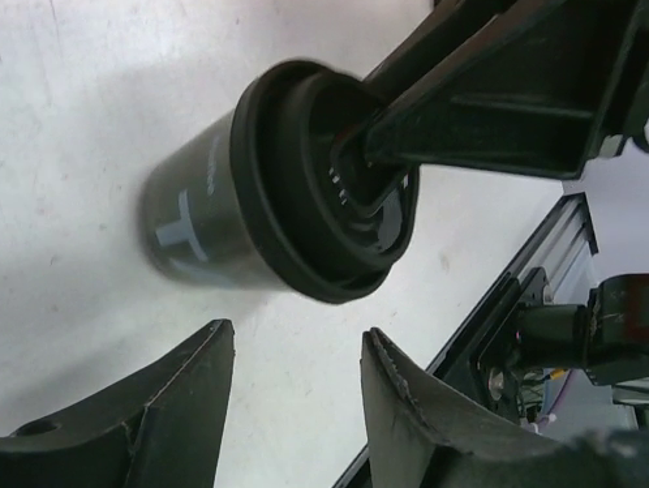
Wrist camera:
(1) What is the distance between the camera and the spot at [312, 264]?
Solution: 16.8 centimetres.
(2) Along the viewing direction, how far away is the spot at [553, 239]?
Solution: 63.3 centimetres.
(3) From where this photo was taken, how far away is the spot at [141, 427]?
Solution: 7.3 centimetres.
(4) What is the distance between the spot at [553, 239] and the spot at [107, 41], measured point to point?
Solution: 55.7 centimetres.
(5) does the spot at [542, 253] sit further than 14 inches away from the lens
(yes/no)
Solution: Yes.
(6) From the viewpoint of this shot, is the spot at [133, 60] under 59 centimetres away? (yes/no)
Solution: Yes.
